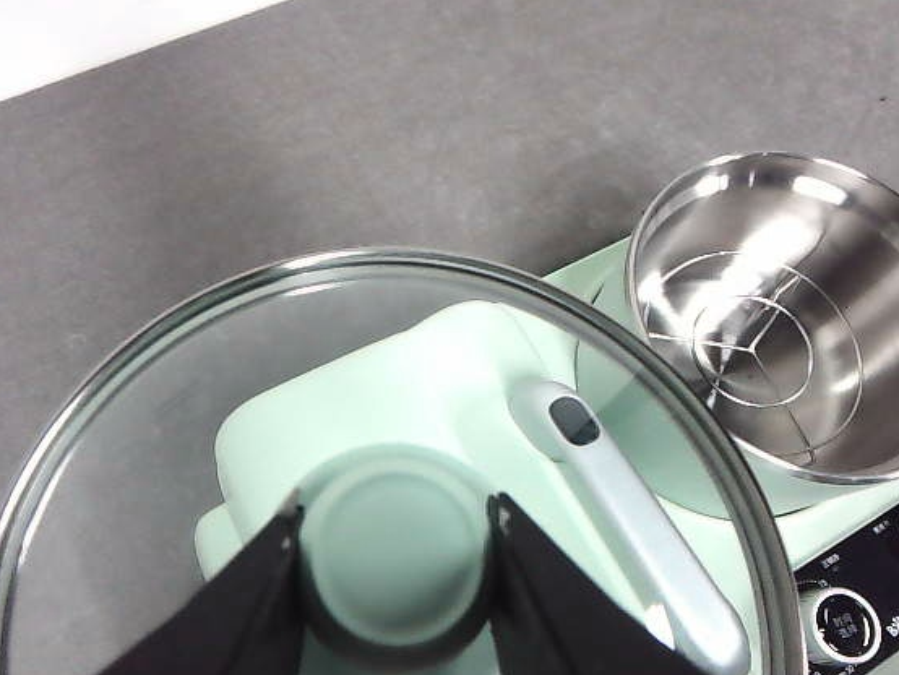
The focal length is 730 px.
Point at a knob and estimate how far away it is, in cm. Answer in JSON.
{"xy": [841, 620], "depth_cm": 32.6}
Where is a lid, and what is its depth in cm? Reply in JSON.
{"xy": [411, 357], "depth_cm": 35.8}
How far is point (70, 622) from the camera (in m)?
0.38
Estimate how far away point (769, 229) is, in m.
0.37
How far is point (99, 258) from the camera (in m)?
0.47
